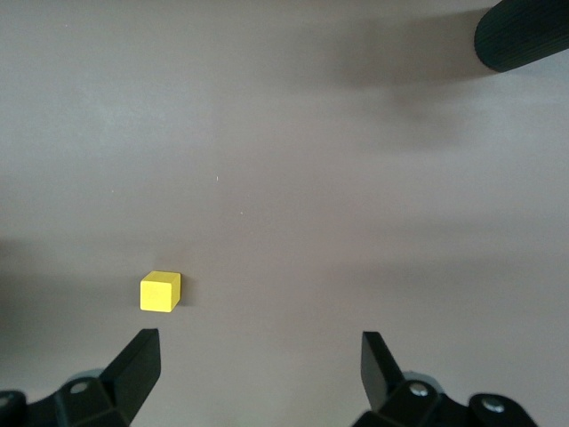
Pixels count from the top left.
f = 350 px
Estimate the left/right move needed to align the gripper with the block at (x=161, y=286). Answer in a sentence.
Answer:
The TCP must translate sideways to align with the block at (x=161, y=286), by 181 millimeters left.
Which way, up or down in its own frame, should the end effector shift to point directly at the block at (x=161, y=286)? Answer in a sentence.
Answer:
To aim directly at the block at (x=161, y=286), the end effector must shift, in its own frame, down.
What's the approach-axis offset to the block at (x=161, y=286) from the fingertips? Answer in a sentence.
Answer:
The forward offset of the block at (x=161, y=286) from the gripper's fingertips along the gripper's pointing direction is 362 millimeters.
